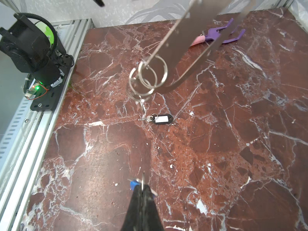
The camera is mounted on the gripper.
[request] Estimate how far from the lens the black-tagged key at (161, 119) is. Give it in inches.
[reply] I'd say 12.1 in.
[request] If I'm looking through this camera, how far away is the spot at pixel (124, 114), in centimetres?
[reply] Around 31.9 cm.
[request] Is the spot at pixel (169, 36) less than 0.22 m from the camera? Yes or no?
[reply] yes
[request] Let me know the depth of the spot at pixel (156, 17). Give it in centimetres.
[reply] That's 53.9 cm.
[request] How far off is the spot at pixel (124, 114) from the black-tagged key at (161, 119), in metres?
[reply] My estimate is 0.091 m.
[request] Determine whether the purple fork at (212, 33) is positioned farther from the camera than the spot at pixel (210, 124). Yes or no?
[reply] yes
